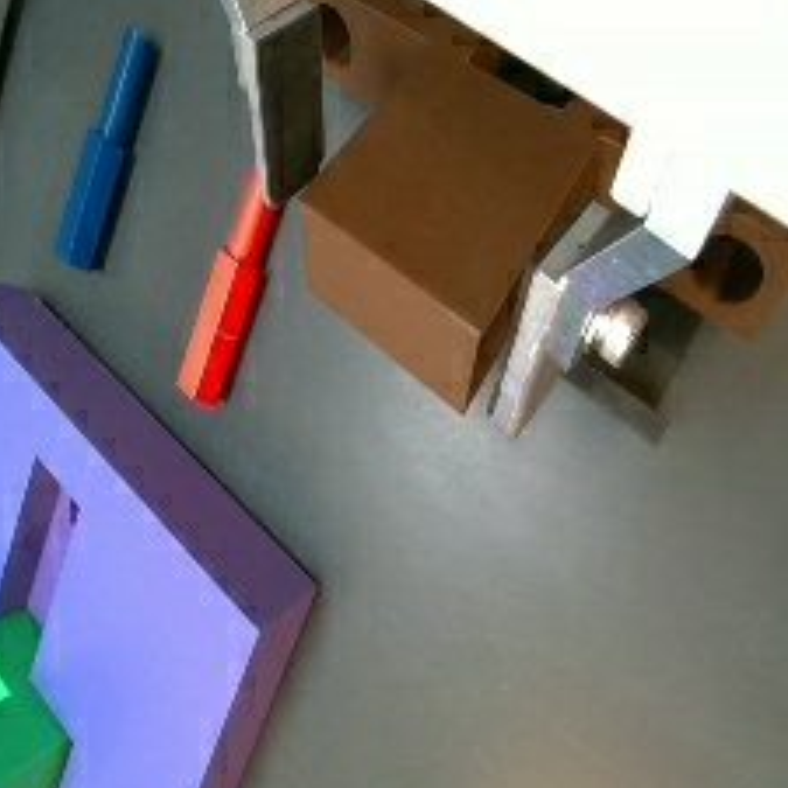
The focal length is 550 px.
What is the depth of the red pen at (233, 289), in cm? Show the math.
Physical size ≈ 2.2 cm
Opposite edges: (208, 281), (254, 297)
Apparent size = √((254 - 208)² + (297 - 281)²) = 49 px
Depth = focal length · physical size / apparent size = 550 · 2.2 / 49 = 24.7 cm
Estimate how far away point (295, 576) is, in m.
0.25
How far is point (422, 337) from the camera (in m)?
0.15
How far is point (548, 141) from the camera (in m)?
0.16
